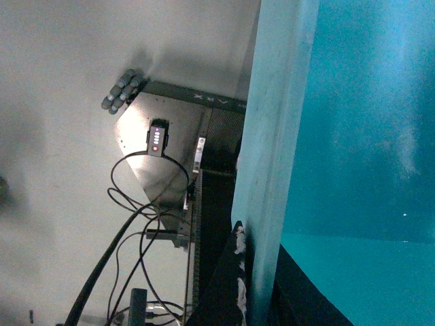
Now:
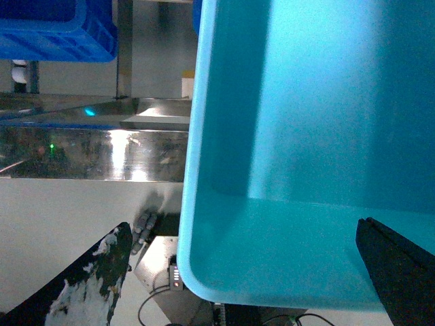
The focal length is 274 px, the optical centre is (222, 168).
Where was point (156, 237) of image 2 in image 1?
[140, 93]
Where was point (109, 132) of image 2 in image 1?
out of view
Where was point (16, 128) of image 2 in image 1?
out of view
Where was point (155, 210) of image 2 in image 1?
[141, 74]
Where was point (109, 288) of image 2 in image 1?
on the gripper
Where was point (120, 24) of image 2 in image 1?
out of view
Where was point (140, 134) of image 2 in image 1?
out of view
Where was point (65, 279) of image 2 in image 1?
on the gripper
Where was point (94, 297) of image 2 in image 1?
on the gripper
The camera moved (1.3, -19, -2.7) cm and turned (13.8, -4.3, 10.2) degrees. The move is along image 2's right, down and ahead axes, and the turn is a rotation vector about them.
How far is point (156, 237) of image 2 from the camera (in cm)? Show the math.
Match in image 1: (140, 93)
Lens distortion: small
Without the rotation = (140, 93) rotated by (-13.8, 4.3, -10.2) degrees = (158, 174)
Shift in y = 174 - 237 = -63 px
Pixels from centre = 174 - 168 = 6 px
Depth = (focal length · move down - pixels from centre · move ahead) / shift = (274 · (-19) - 6 · (-2.7)) / (-63) = (-5206 - (-16.2)) / (-63) = -5189.8 / (-63) = 82.4 cm
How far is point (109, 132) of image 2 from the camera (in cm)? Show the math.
Match in image 1: out of view, so can't triangulate
Depth ≈ 18.8 cm
